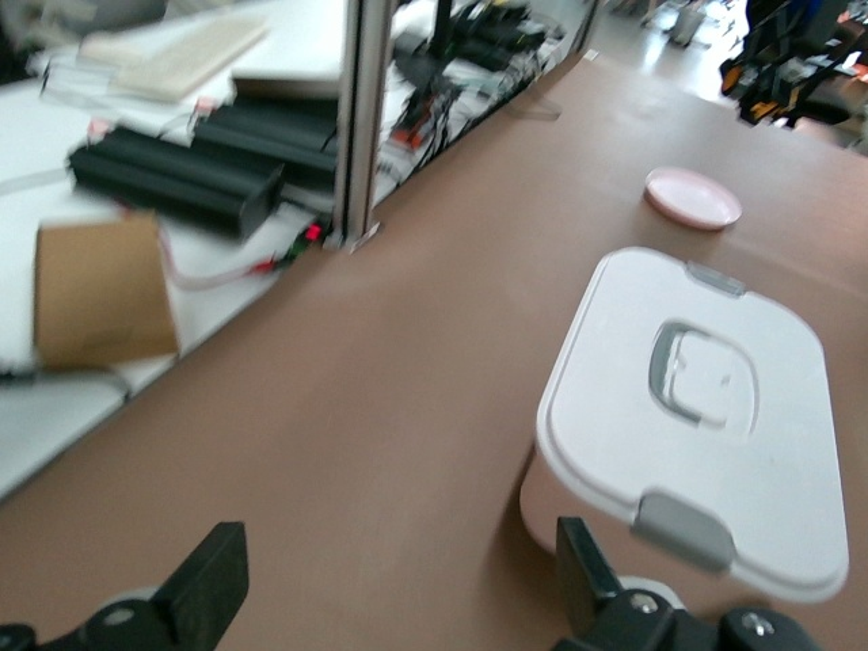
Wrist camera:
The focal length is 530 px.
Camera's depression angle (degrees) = 45 degrees
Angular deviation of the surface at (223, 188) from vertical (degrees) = 86 degrees
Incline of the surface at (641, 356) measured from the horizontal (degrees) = 2 degrees
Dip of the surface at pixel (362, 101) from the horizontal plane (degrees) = 89 degrees
